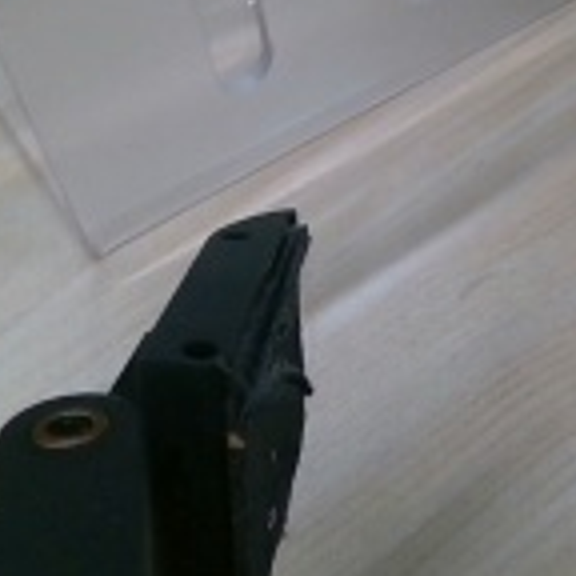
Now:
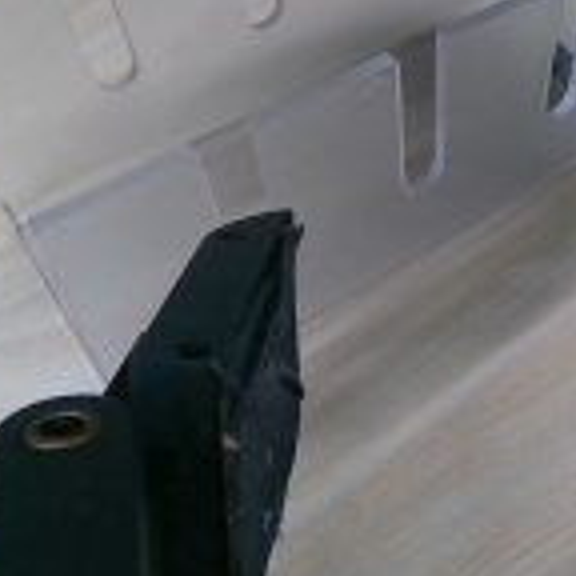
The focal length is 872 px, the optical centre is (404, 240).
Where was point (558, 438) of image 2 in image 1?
[569, 276]
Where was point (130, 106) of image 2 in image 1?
out of view
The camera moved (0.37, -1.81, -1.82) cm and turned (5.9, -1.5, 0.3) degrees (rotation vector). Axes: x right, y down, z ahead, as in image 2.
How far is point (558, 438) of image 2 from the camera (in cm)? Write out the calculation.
Same point in image 1: (569, 276)
Lens distortion: small
Corrected for the turn = (569, 276) rotated by (-5.9, 1.5, -0.3) degrees = (595, 366)
Shift in y = 366 − 438 = -72 px
Pixels from centre = 366 − 240 = 126 px
Depth = (focal length × move down − pixels from centre × move ahead) / shift = (872 × (-1.81) − 126 × (-1.82)) / (-72) = (-1578.32 − (-229.32)) / (-72) = -1349 / (-72) = 18.7 cm
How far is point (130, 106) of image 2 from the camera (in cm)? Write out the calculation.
Same point in image 1: out of view, so can't triangulate
Depth by eye ≈ 20.4 cm
